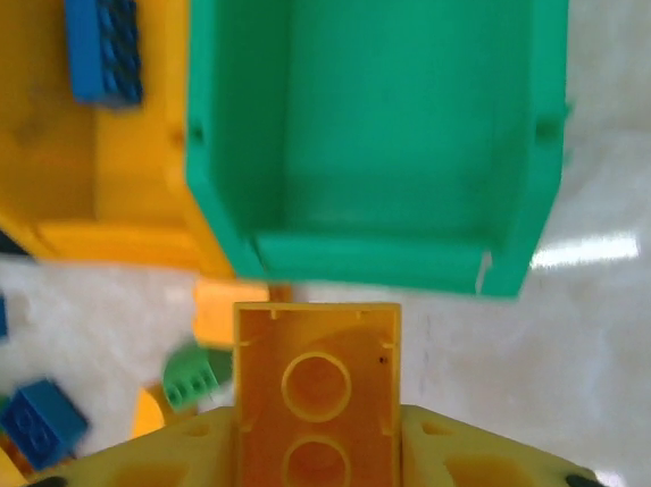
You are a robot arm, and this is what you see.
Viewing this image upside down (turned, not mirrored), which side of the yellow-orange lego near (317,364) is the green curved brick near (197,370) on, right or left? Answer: right
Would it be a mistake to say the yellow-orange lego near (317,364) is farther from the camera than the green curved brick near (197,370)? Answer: yes
